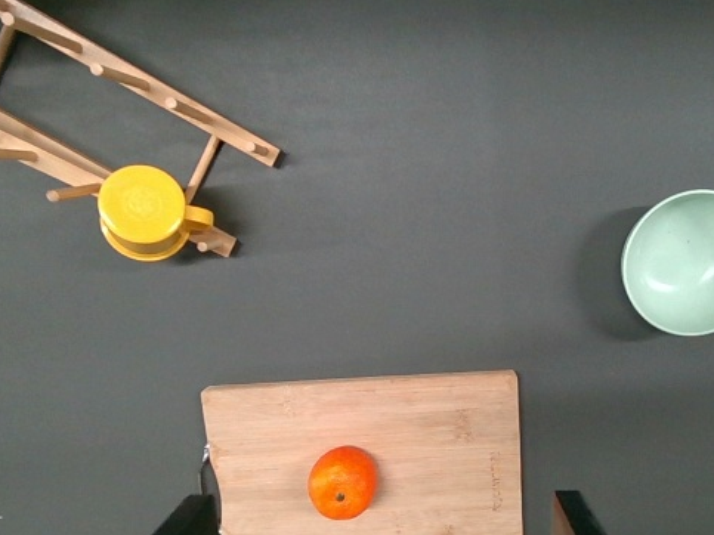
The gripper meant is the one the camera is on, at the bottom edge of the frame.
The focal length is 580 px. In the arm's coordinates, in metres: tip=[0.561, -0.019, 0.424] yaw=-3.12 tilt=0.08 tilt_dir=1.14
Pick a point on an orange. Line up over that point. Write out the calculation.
Orange: at (342, 481)
Spot straight below the gripper: (428, 307)
Error right in the picture ≈ -0.086 m
Error up in the picture ≈ -0.158 m
Picture right, in the arm's axes = (cos(yaw), sin(yaw)) = (cos(-3.12), sin(-3.12)) = (-1.000, -0.022)
Picture up, in the arm's axes = (-sin(yaw), cos(yaw)) = (0.022, -1.000)
Move = error right × picture right + error up × picture up = -0.086 × (-1.000, -0.022) + (-0.158) × (0.022, -1.000) = (0.083, 0.160) m
Target = tip + move = (0.561, -0.019) + (0.083, 0.160) = (0.644, 0.141) m
Distance to move = √(0.083² + 0.160²) = 0.180 m
Lined up before moving (within 0.02 m)? 0.180 ≥ 0.02, so no
